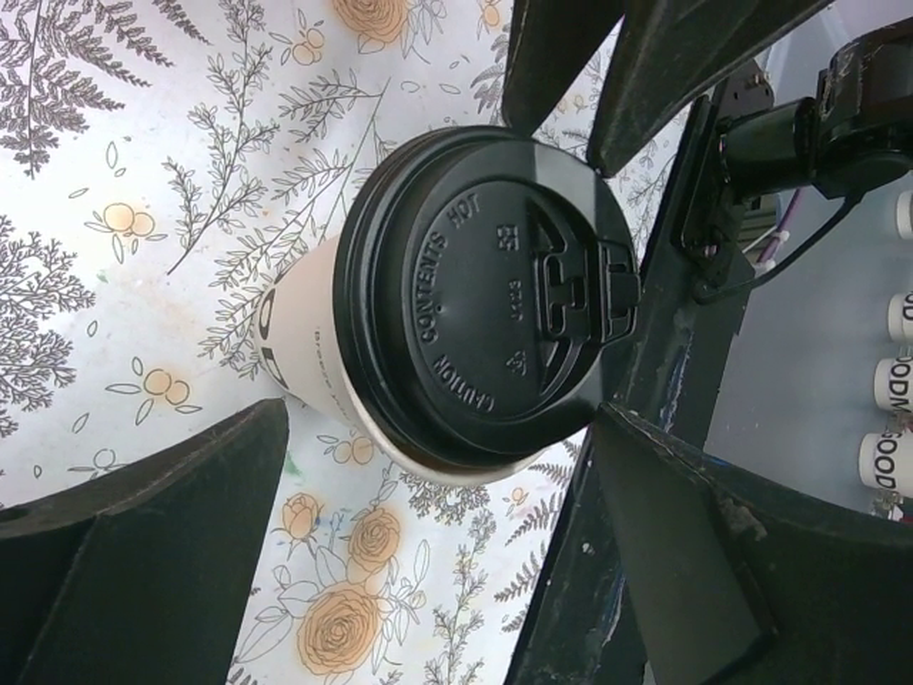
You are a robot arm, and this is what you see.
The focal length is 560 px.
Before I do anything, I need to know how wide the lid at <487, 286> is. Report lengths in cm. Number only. 7.0
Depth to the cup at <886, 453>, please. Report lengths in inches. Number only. 24.0
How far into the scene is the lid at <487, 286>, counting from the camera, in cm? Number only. 12.6
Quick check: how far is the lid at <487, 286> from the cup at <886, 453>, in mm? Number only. 692
